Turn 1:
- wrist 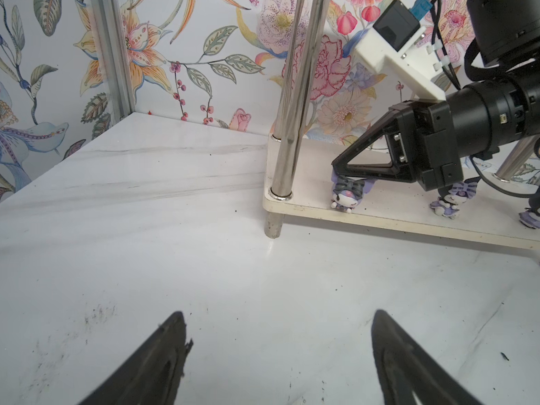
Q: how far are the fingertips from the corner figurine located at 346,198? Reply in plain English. Approximately 201 mm.
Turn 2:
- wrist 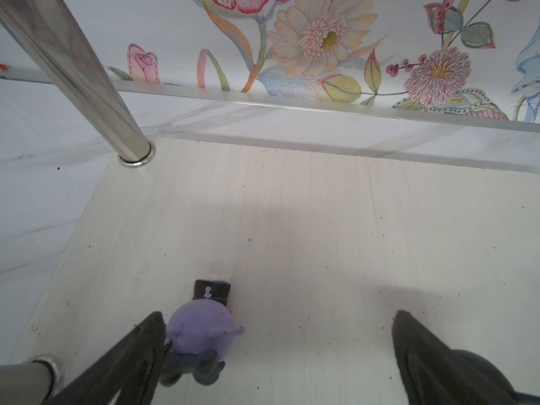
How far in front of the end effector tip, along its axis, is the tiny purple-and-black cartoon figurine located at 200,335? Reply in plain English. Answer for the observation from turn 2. 13 mm from the fingertips.
